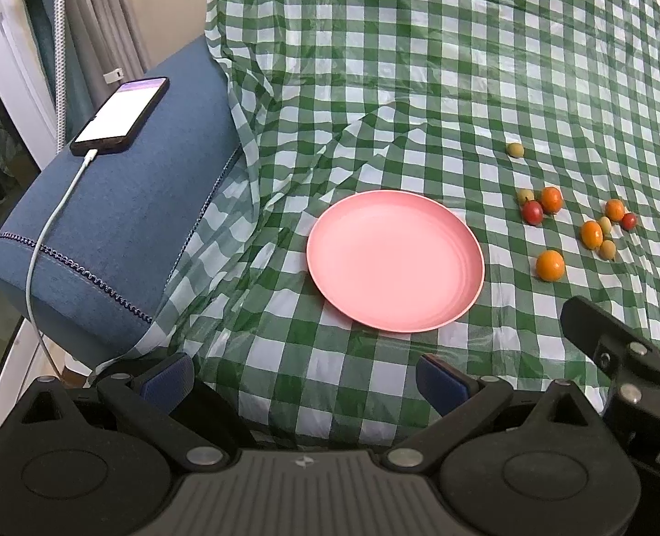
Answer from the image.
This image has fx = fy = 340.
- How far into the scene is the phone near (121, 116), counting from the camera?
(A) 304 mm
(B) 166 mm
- (A) 304 mm
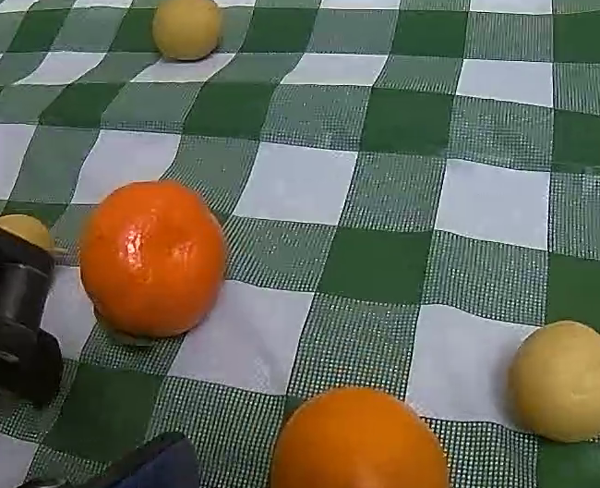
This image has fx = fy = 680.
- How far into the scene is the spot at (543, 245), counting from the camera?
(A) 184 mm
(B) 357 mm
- (A) 184 mm
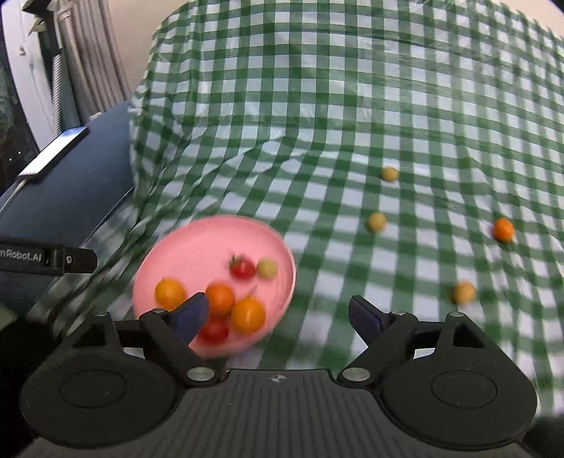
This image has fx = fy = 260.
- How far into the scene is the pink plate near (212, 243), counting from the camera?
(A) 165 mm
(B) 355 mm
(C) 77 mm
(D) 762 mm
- (B) 355 mm
